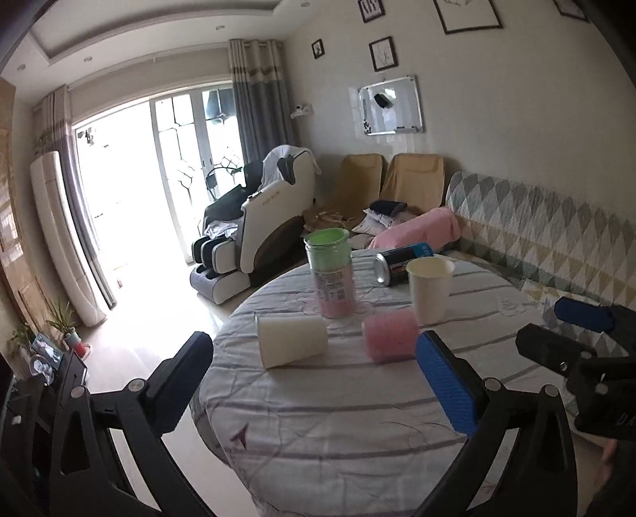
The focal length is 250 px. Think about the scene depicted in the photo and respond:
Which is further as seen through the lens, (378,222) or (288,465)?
(378,222)

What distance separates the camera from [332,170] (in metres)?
2.483

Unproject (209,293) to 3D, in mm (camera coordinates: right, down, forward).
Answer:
(-815, 248, 1806)

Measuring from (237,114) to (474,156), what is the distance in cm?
236.0

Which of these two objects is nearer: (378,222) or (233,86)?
(378,222)

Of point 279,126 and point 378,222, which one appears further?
point 279,126

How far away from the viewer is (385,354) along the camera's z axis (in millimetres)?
285

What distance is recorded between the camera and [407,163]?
5.249 feet

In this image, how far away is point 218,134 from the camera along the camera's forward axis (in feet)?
8.187

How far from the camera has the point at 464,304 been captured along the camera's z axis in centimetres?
35.7

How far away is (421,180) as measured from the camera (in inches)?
59.52

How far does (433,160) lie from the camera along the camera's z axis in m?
1.408

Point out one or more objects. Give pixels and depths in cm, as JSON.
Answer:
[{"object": "white cup", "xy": [292, 341], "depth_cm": 29.6}, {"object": "cream paper cup", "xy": [429, 288], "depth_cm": 31.2}, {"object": "pink cup", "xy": [392, 336], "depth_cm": 27.6}, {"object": "dark can", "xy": [399, 264], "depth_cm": 43.3}]

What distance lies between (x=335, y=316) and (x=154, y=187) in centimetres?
286.4

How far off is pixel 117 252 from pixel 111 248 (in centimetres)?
9.7

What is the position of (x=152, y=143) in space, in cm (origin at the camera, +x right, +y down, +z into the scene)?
(-185.0, -136.3, 212.5)

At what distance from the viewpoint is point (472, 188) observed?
1.153 metres

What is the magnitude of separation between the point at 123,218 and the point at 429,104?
321.8 cm
